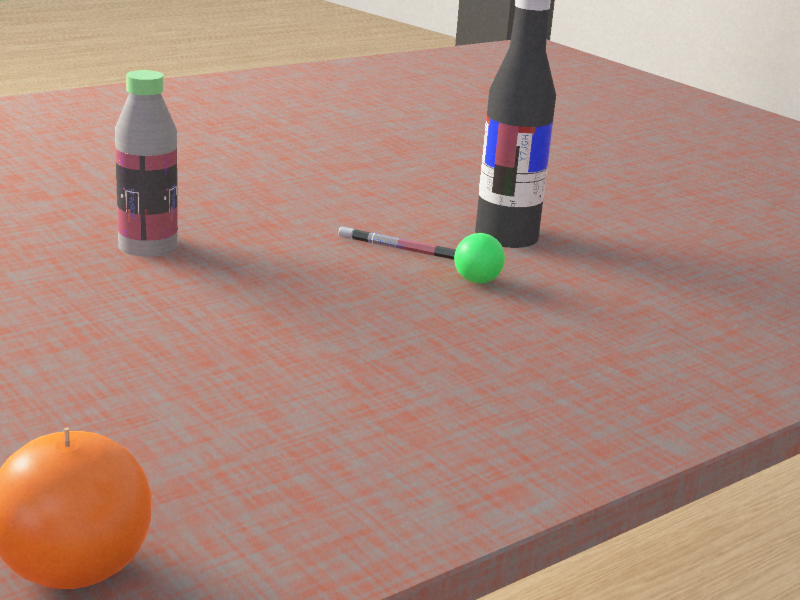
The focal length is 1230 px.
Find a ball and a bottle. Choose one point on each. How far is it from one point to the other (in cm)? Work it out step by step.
Ball: pixel (479, 258), depth ≈ 102.1 cm
Bottle: pixel (146, 169), depth ≈ 101.8 cm
Difference across the image ≈ 28.6 cm
Depth difference = 102.1 - 101.8 = 0.3 cm
Straight-line distance = √(difference across the image² + depth difference²) = √(28.6² + 0.3²) = 28.6 cm
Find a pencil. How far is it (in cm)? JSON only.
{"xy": [397, 243], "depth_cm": 110.1}
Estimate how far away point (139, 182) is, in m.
1.022
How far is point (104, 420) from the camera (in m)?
0.804
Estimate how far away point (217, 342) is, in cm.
91.5
